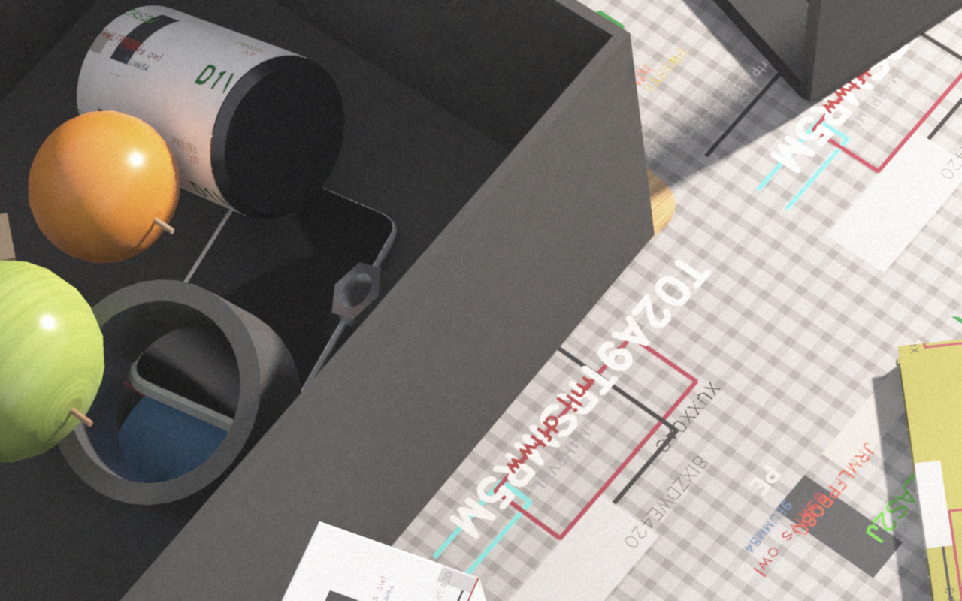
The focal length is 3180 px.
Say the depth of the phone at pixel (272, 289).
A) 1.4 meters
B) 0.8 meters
A

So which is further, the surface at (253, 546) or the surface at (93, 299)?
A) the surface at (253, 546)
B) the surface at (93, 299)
B

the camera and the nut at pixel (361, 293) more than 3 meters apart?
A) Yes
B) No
B

